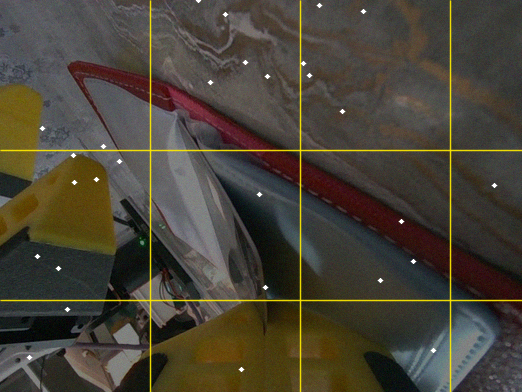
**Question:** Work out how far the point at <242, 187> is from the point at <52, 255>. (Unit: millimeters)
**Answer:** Estimated: 88 mm.

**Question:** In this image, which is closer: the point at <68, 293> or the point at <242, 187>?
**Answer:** It looks like the point at <242, 187> is nearer.

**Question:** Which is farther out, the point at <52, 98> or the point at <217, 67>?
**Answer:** It's the point at <52, 98>.

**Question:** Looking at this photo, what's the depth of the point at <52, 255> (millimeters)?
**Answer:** Maybe 116 mm.

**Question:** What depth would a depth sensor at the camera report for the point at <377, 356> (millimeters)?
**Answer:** The point at <377, 356> sits about 61 mm away.

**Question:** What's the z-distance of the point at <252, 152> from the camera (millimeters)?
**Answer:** 68 mm.

